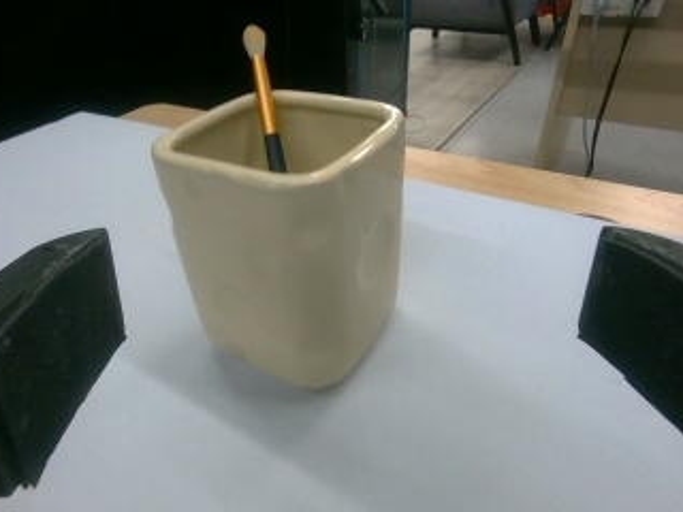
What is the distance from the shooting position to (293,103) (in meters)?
0.213

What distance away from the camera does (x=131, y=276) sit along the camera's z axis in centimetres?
28.5

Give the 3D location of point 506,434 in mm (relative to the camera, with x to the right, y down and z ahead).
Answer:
(67, 73, 192)

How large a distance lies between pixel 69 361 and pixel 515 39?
138.13 inches

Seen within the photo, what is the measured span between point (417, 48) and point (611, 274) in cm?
379.2

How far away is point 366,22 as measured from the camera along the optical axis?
64.38 inches

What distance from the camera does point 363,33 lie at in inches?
59.74

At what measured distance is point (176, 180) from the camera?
0.165m

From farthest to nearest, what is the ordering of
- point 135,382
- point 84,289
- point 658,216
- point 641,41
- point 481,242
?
point 641,41
point 658,216
point 481,242
point 135,382
point 84,289

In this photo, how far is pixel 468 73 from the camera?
2.909 metres

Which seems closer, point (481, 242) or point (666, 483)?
point (666, 483)

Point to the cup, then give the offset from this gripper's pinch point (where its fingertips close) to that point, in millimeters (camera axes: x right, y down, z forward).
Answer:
(293, 246), offset (-19, -10, 44)

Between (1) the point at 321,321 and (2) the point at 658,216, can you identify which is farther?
(2) the point at 658,216

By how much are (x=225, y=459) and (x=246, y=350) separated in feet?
0.152

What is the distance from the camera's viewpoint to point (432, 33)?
380.9cm

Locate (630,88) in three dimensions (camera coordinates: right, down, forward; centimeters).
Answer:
(77.4, -45.0, 127.8)

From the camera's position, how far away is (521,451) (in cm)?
18.6

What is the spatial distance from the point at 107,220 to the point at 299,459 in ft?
0.807
